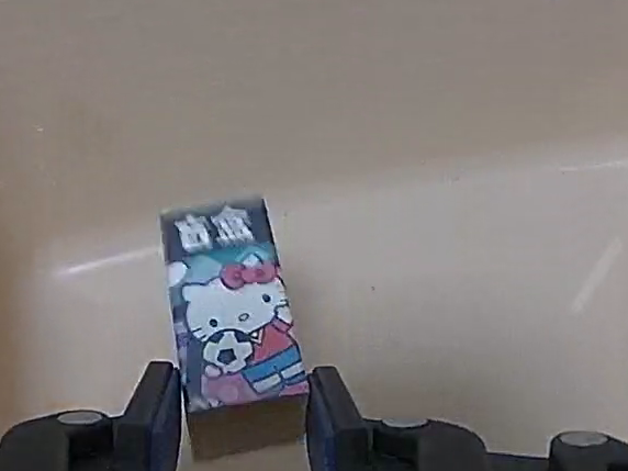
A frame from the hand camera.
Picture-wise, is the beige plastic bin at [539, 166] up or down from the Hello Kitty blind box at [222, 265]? up
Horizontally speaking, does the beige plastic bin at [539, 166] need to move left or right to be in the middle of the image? left
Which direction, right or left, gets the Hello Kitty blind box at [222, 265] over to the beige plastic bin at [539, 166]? right
